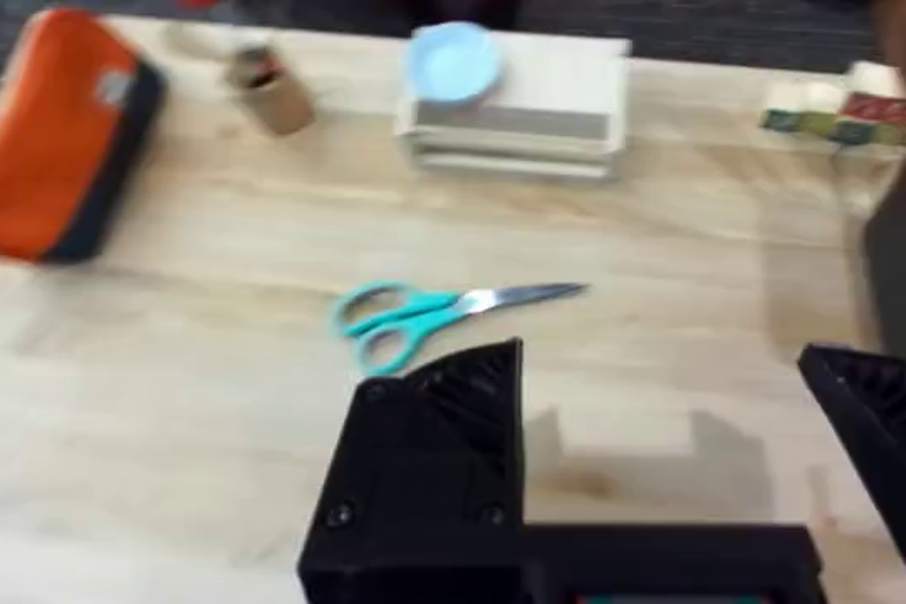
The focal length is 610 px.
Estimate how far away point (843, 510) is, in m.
0.449
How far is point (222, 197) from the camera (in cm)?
55.5
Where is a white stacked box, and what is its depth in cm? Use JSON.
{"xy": [517, 108], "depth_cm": 50.9}
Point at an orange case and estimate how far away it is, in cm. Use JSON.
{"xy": [71, 160], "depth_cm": 51.4}
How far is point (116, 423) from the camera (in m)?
0.494
